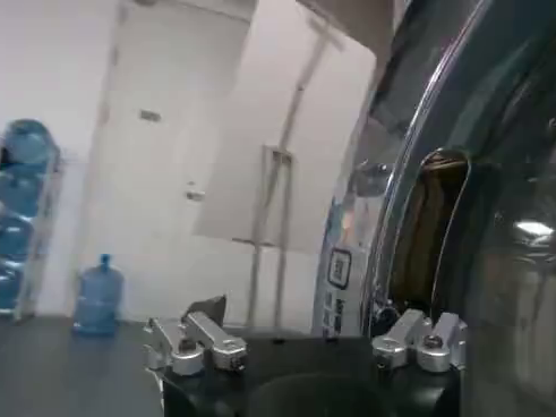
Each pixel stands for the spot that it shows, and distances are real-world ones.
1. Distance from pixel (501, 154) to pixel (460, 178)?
29 millimetres
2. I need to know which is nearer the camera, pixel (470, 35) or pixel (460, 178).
Pixel (470, 35), by the look of it.
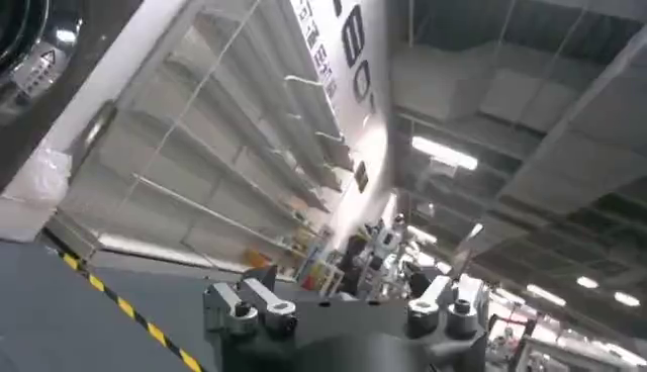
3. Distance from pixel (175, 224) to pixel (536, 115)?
4955 millimetres
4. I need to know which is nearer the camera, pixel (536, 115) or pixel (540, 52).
Pixel (540, 52), by the look of it.
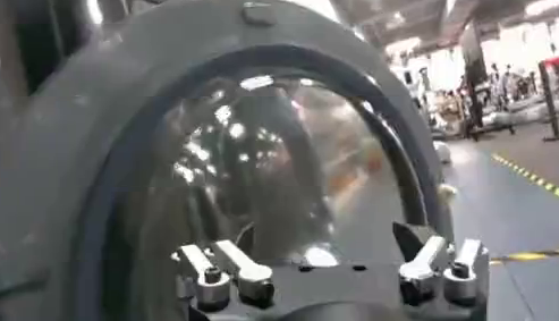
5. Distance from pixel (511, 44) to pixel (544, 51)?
619 millimetres
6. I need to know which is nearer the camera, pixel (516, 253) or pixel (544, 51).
Pixel (516, 253), by the look of it.
